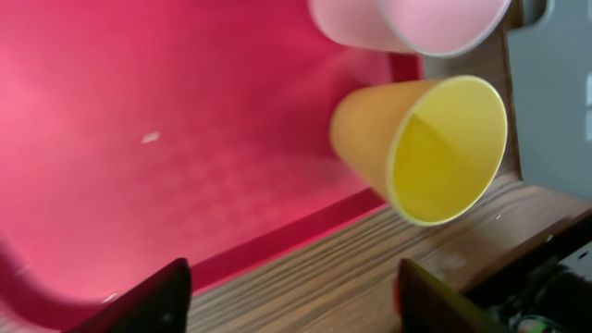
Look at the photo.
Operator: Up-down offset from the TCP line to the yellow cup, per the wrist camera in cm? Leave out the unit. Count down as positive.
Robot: -0.8
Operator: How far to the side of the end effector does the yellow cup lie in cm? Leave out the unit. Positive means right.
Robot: 8.2
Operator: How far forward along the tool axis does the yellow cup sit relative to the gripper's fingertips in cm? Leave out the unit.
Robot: 11.7
